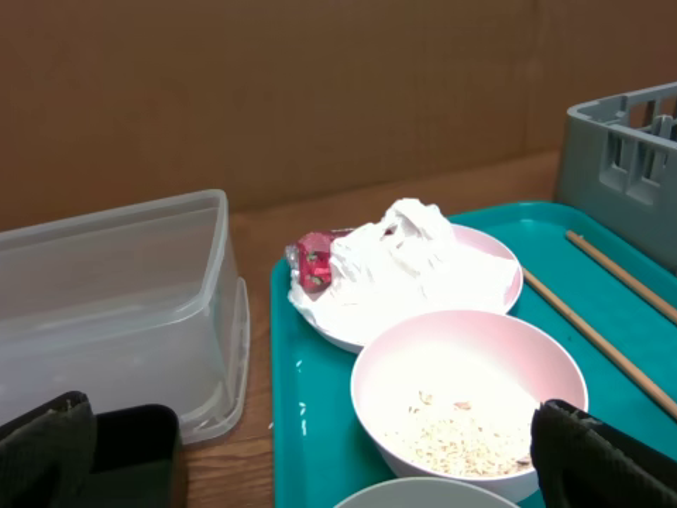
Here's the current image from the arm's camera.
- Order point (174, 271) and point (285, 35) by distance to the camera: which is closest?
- It's point (174, 271).
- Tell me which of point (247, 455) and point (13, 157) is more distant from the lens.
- It would be point (13, 157).
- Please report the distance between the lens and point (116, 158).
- Approximately 22.5 inches.
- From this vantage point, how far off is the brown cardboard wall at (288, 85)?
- Maybe 21.5 inches.
